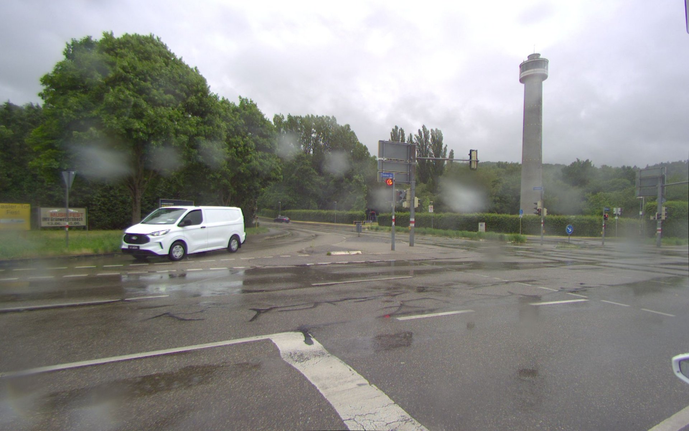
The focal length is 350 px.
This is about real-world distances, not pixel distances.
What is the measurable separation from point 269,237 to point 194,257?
12367mm

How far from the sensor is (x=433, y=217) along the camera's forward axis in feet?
185

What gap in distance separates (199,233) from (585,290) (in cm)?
1234

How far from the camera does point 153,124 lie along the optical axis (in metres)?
18.1

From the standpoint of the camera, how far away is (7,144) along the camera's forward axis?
3573cm

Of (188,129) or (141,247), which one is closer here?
(141,247)

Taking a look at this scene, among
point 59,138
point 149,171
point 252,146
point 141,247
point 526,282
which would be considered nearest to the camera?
point 526,282

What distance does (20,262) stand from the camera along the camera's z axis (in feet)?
38.0

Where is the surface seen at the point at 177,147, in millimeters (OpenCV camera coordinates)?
(-9637, -3835, 20048)

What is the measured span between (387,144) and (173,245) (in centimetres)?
1334

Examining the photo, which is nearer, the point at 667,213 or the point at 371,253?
the point at 371,253

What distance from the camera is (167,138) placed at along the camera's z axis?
1894 centimetres

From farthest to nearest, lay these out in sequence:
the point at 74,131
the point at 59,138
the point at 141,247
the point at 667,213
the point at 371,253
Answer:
1. the point at 667,213
2. the point at 59,138
3. the point at 74,131
4. the point at 371,253
5. the point at 141,247

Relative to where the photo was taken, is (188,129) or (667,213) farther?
(667,213)

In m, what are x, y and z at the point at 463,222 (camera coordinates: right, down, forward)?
(17.30, 0.56, 52.53)

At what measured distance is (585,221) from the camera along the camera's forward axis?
46189 millimetres

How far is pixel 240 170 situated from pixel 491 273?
2200 cm

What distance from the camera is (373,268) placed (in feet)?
35.6

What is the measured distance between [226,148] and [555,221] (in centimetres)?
4210

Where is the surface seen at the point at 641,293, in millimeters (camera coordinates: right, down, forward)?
(6240, 1541, 7503)

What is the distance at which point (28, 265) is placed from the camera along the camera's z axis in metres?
11.9

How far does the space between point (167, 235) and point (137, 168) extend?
35.0ft

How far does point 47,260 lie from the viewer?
39.8 feet
